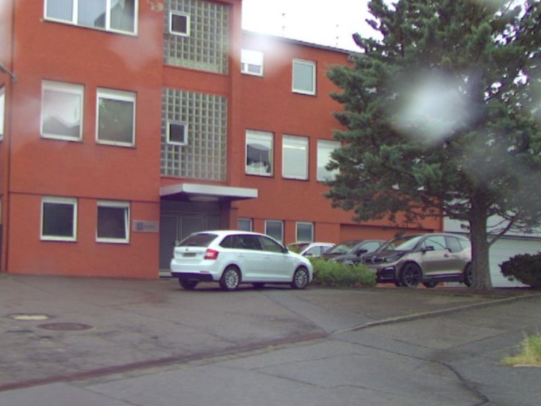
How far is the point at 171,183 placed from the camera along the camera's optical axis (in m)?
21.9

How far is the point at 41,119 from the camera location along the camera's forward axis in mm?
24478

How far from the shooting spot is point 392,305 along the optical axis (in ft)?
42.5

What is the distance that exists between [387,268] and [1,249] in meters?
11.0

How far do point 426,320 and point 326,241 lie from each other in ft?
49.9

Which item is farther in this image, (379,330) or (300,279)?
(300,279)

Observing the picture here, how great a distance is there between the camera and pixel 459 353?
28.4 feet

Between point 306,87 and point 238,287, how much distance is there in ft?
47.1

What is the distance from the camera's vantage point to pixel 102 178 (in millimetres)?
21250

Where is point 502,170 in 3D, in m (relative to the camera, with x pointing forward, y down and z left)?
(16.89, -0.65, -4.89)

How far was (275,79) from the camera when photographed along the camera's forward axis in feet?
95.5

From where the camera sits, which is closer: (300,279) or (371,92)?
(371,92)

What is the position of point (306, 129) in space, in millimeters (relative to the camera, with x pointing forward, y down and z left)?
(29897, -2830, -1331)

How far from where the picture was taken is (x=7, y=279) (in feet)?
54.7

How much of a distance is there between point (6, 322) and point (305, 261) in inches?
455

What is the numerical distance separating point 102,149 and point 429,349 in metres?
14.6

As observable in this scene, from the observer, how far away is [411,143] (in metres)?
15.4

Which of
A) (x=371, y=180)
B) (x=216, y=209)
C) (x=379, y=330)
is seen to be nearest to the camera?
(x=379, y=330)

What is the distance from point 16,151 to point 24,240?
246 cm

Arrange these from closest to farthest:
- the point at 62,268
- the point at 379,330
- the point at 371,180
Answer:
1. the point at 379,330
2. the point at 371,180
3. the point at 62,268

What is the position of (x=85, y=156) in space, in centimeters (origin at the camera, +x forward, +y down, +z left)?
(2096, -137, 549)

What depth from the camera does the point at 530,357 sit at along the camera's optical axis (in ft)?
27.4

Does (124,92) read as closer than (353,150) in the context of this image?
No
